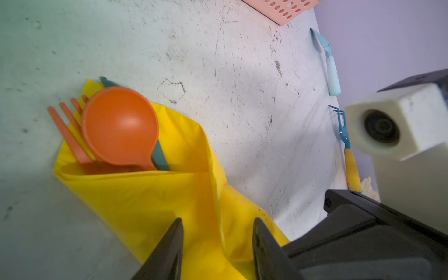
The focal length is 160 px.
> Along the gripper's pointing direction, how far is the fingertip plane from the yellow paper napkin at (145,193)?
Approximately 9 millimeters.
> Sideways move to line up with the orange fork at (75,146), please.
80 millimeters left.
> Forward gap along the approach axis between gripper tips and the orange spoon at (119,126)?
Approximately 24 millimeters.
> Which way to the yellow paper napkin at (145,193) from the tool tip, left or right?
Left.
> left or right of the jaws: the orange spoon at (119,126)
Left.
